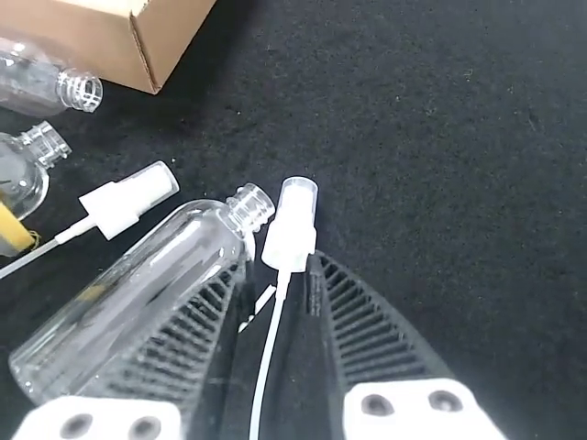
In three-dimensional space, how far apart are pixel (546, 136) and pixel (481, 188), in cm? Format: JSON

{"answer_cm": 5.3}

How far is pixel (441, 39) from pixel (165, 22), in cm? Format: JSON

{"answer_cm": 15.7}

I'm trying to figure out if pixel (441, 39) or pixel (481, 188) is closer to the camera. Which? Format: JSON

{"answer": "pixel (481, 188)"}

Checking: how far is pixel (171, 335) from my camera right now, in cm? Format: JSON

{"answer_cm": 10.1}

